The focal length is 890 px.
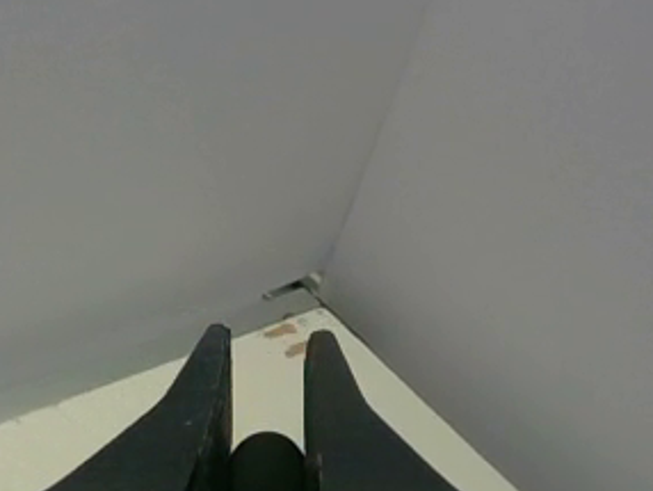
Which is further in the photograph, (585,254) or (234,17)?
(585,254)

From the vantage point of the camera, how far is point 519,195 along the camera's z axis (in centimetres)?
55.9

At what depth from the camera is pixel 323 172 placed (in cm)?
60.8

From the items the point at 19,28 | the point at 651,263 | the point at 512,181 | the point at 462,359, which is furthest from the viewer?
the point at 462,359

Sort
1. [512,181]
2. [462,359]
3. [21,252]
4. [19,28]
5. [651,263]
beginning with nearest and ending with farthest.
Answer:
1. [19,28]
2. [21,252]
3. [651,263]
4. [512,181]
5. [462,359]

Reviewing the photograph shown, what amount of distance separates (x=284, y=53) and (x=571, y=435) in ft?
0.971

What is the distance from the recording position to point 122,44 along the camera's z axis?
42.4cm

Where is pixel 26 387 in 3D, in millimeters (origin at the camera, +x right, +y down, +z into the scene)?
(-171, 81, 504)

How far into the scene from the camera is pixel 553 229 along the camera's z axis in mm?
546

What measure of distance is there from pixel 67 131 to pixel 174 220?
112 mm

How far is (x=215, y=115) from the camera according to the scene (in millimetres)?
500

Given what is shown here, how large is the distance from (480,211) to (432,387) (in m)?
0.133

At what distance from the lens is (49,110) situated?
16.38 inches

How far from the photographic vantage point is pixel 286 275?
65.8cm

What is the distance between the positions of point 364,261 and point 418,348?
0.251 feet

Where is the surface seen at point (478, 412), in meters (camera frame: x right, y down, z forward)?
(0.103, 0.113, 0.606)

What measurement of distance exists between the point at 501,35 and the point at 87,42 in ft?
0.847

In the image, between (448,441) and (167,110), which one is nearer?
(167,110)

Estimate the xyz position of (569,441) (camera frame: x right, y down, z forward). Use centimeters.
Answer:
(15.4, 12.5, 56.5)

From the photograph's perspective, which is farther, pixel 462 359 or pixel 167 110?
pixel 462 359

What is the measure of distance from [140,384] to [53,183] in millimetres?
142

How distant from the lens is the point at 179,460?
0.092m

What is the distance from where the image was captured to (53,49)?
39.8cm
